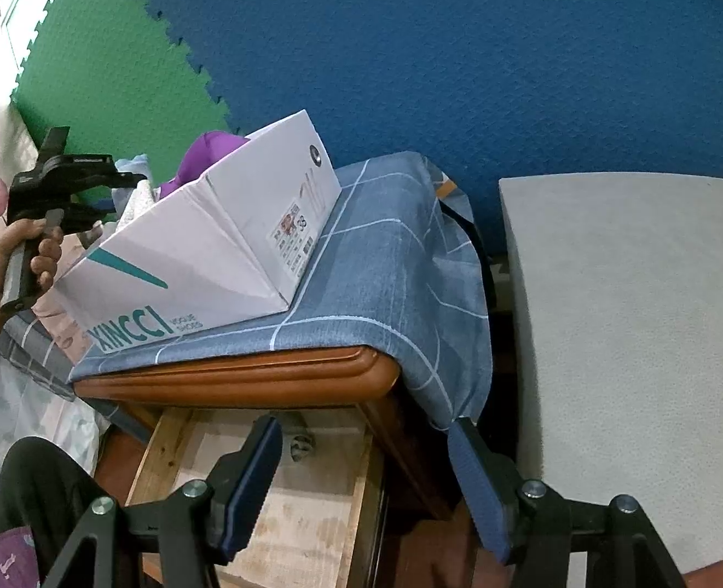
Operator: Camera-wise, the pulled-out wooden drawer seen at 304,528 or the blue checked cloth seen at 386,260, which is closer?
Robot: The blue checked cloth is closer to the camera.
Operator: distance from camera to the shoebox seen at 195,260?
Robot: I'd say 21.0 centimetres.
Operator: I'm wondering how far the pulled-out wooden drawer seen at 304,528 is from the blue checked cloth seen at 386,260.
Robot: My estimate is 30.3 centimetres.
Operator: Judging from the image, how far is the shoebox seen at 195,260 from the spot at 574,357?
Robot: Just about 24.6 centimetres.
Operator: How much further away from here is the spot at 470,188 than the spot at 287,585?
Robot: 24.7 centimetres, approximately.
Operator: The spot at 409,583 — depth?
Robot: Estimated at 39.8 centimetres.
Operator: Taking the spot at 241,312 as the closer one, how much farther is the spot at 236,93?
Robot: Something like 24.1 centimetres.
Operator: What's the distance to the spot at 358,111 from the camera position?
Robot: I'd say 46.5 centimetres.
